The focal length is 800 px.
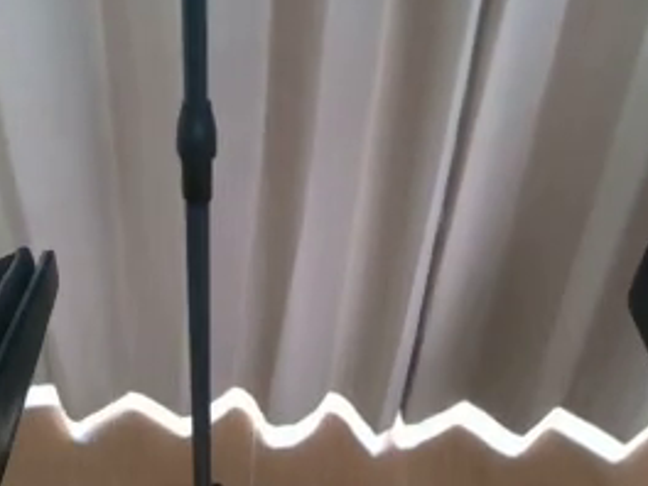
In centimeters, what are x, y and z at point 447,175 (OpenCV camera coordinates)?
(16.6, -9.1, 112.0)

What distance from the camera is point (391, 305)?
127.8cm

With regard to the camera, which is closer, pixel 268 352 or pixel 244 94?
pixel 244 94

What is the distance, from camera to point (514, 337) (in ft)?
4.449

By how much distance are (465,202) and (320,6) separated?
1.115ft

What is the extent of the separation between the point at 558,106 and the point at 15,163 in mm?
747

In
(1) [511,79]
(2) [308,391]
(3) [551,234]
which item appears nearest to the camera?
(1) [511,79]

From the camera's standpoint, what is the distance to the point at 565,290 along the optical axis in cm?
126.0

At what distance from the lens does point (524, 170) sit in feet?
3.835

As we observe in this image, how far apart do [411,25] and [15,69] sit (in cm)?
50.4

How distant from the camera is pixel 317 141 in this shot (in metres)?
1.102

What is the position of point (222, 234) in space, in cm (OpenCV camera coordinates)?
(-15.4, -1.3, 121.0)

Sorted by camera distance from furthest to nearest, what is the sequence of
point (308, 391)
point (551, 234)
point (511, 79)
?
point (308, 391) → point (551, 234) → point (511, 79)

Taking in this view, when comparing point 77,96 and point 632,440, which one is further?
point 632,440

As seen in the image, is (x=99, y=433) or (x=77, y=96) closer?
(x=77, y=96)

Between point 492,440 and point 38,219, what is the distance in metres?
0.892

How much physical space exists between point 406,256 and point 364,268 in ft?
0.292

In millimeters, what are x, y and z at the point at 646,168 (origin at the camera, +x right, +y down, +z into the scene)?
(456, -105, 1182)

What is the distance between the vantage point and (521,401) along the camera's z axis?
1429 millimetres

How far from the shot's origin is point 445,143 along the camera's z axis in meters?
1.086

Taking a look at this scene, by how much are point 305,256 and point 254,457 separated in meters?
0.429

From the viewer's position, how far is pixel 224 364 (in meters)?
1.394

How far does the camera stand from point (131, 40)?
1.026m
